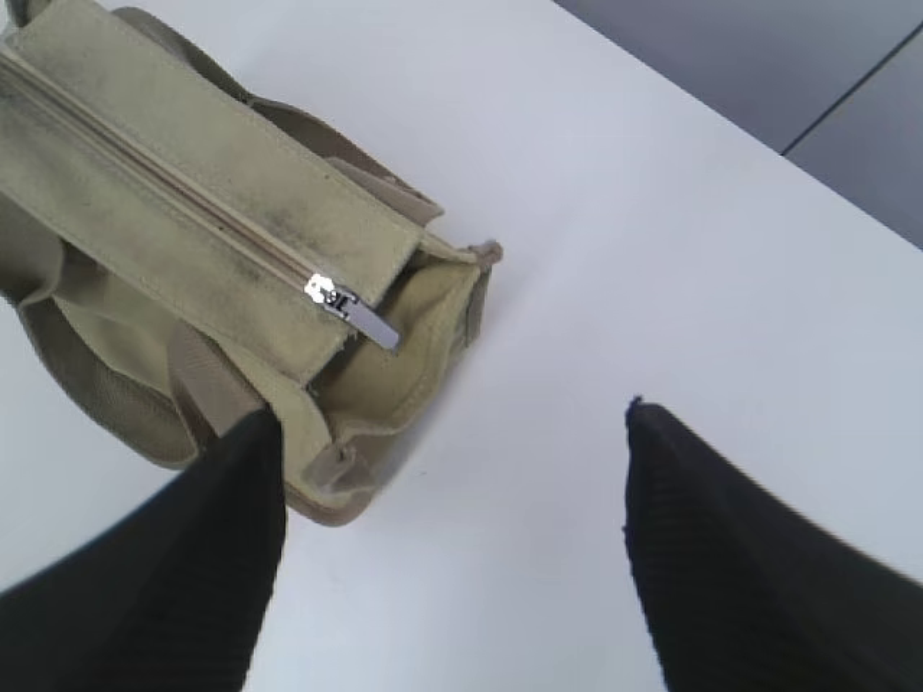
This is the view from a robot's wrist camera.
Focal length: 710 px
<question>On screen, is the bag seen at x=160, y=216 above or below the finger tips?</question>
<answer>above</answer>
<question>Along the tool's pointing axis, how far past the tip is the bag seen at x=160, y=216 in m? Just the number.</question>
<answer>0.172</answer>
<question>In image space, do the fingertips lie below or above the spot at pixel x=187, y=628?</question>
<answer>above</answer>
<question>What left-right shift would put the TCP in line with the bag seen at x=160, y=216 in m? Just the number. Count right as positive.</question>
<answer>-0.112</answer>
